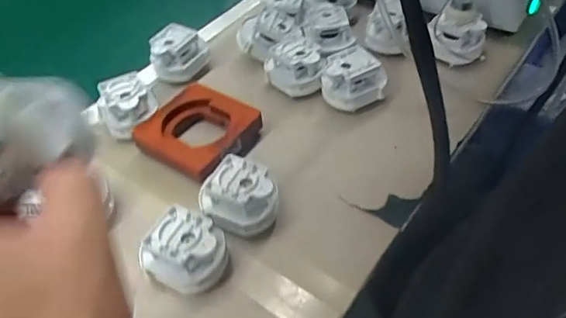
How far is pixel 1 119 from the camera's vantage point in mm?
210

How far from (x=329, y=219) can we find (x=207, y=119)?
0.574 ft

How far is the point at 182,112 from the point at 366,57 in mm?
205

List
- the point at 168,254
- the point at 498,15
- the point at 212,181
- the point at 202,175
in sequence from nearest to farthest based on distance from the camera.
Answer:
the point at 168,254 → the point at 212,181 → the point at 202,175 → the point at 498,15

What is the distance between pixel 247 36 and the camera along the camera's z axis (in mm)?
581

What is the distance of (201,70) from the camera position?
0.600 meters

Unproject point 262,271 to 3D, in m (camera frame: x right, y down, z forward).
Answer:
(-0.017, 0.094, 0.416)

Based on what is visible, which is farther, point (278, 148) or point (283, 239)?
point (278, 148)

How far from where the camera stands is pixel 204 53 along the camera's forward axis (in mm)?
587

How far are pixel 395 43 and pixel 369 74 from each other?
0.083 metres

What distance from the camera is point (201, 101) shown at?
52.6cm

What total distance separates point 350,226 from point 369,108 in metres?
0.150

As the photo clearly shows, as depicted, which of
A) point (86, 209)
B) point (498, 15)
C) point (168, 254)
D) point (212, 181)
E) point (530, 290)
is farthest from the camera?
point (498, 15)

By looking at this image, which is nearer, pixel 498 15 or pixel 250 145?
pixel 250 145

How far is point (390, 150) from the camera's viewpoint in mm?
498

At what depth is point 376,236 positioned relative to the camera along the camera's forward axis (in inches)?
17.14

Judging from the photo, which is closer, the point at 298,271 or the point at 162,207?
the point at 298,271

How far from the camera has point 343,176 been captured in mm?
491

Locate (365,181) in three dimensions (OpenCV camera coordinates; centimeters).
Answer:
(8.1, 2.2, 48.8)

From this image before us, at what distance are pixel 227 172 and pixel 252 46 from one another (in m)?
0.202

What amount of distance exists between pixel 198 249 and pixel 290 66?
0.243 metres

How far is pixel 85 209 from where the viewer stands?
198mm

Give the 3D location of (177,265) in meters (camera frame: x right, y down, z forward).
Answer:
(-0.080, 0.082, 0.379)
